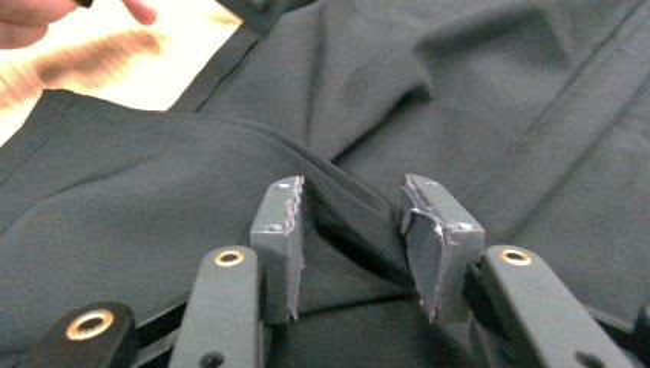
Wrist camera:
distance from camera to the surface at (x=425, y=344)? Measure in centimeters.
9.3 cm, roughly.

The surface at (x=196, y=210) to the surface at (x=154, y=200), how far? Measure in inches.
Looks like 0.7 in.

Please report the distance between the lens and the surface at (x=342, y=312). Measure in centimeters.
9.7 cm from the camera.

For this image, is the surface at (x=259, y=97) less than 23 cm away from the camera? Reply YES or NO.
YES

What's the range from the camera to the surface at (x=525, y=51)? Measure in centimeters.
Estimated at 17.3 cm.

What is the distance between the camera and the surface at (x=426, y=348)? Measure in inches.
Somewhere near 3.6 in.

